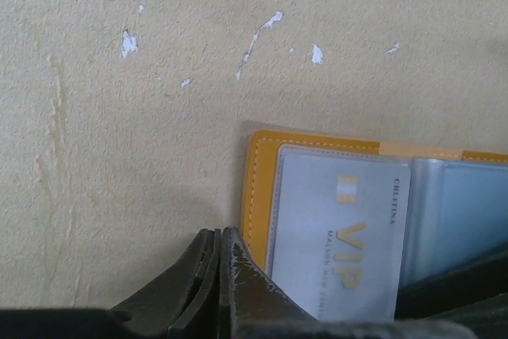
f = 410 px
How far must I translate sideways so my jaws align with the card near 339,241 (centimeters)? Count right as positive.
+4
